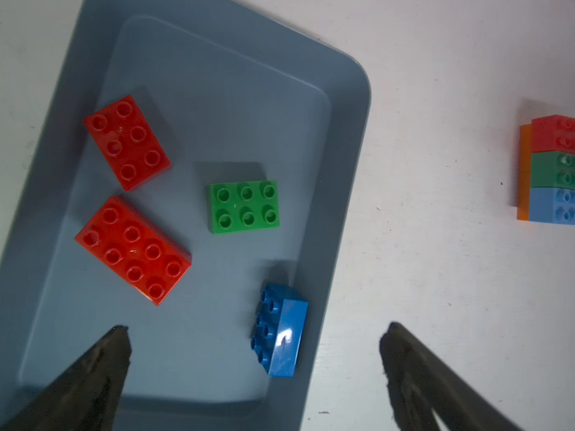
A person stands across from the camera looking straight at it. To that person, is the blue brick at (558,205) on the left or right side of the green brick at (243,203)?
left

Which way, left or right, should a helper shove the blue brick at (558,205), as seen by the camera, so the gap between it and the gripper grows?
right

